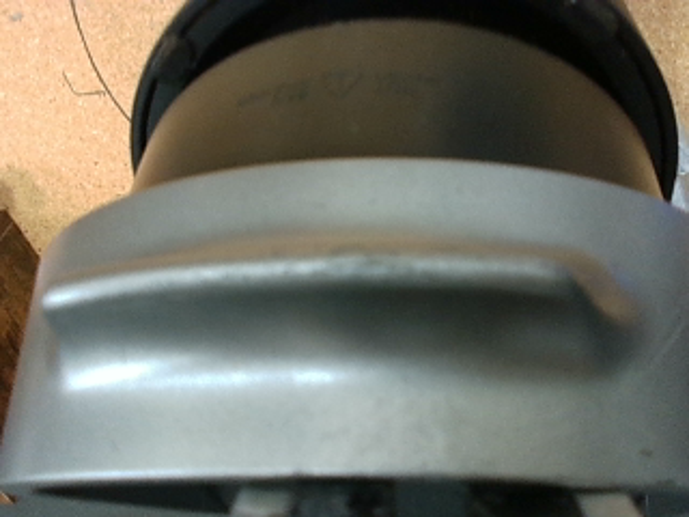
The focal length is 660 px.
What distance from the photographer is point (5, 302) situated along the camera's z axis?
532 mm

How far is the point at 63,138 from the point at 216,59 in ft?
1.32

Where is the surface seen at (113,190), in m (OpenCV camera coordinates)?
(-0.189, -0.052, 0.516)

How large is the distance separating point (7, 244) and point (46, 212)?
41 mm

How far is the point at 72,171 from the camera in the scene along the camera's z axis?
19.92 inches

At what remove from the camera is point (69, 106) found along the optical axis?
0.47 meters

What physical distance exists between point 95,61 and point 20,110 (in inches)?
3.09

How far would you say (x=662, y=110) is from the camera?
0.13 meters

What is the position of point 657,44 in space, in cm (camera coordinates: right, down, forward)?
(18.0, -12.7, 39.6)

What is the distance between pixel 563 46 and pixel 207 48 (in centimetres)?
6.8

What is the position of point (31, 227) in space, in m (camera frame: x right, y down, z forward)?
(-0.270, -0.025, 0.552)

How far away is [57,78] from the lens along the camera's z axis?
0.45 metres

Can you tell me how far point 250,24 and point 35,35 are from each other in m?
0.37

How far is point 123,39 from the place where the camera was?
0.43m

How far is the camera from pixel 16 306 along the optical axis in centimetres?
54.2

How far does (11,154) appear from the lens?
1.643 ft

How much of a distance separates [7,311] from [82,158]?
145 mm

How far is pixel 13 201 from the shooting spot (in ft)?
1.75
